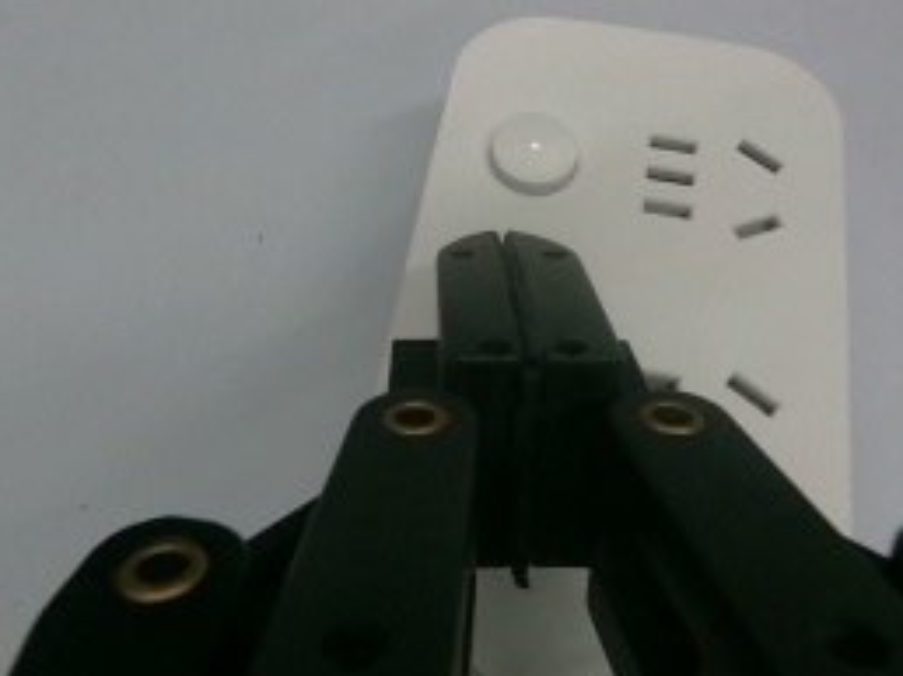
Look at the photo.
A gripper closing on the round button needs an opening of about 0.015 m.
